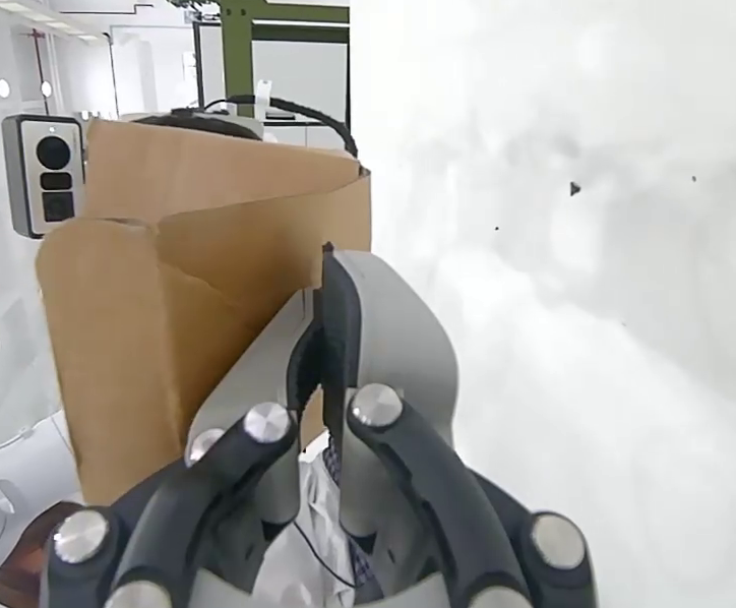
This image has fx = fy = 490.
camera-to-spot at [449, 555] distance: 6 cm
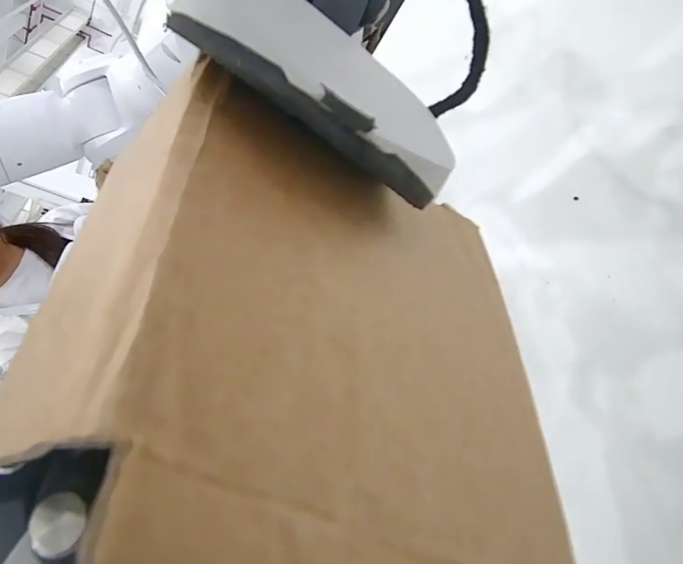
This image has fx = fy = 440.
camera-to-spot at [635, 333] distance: 25 cm
